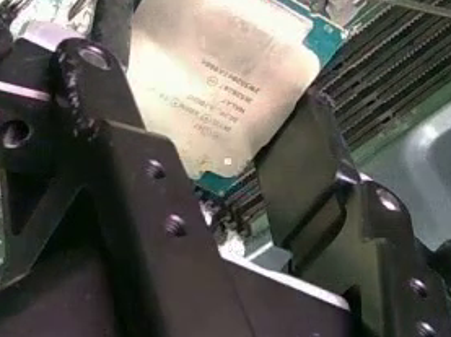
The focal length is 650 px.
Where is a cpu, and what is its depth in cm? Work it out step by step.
Location: (223, 83)
Endpoints: (133, 10), (287, 117)
Span in the image = sqrt((287 - 133)^2 + (117 - 10)^2) = 188 px
True span ≈ 4.3 cm
Distance = focal length * true span / span in the image = 650 * 4.3 / 188 = 14.9 cm
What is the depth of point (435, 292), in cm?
9.6
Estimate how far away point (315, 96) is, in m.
0.146
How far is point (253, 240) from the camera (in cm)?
27.1
